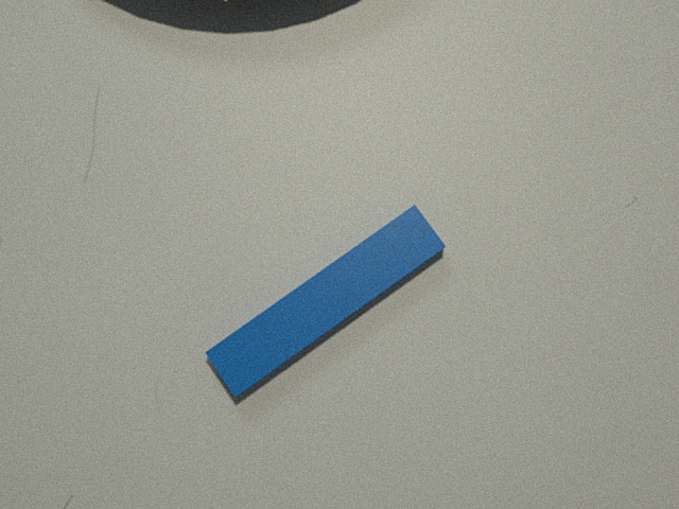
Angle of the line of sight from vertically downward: 9 degrees
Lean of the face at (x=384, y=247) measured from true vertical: 90 degrees
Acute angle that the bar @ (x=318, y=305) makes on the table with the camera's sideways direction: 35 degrees
